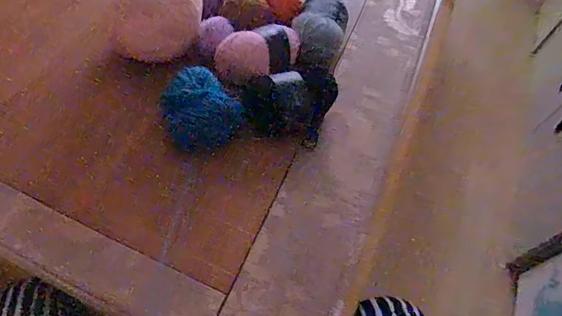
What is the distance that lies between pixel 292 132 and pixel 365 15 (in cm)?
33.7

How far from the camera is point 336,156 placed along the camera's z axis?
59.1cm

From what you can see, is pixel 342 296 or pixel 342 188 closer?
pixel 342 296

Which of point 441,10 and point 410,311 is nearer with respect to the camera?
point 410,311

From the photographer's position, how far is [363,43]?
29.28 inches

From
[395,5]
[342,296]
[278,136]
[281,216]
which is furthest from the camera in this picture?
[395,5]

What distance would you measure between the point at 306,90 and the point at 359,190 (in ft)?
0.511

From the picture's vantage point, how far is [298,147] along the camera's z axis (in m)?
0.580

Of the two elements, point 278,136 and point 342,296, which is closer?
point 342,296

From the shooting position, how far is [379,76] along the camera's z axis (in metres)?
0.704

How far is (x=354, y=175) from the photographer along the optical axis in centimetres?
58.0

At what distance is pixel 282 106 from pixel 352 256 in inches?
8.62

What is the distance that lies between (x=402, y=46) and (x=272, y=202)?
0.391 metres

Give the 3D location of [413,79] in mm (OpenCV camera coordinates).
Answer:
(203, -124, 717)

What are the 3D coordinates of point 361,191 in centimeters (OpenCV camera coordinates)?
(10.0, 4.3, 56.2)

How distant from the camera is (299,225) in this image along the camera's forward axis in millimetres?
517

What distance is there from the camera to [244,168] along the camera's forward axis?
0.542 m

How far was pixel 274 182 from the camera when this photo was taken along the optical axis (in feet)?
1.788

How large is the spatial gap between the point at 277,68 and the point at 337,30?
0.460 ft

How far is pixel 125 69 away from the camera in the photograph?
0.538 m

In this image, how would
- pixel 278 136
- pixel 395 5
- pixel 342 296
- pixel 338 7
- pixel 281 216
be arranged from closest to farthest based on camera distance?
pixel 342 296 → pixel 281 216 → pixel 278 136 → pixel 338 7 → pixel 395 5

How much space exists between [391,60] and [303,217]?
34.2cm

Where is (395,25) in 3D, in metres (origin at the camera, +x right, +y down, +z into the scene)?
(0.194, -0.232, 0.794)
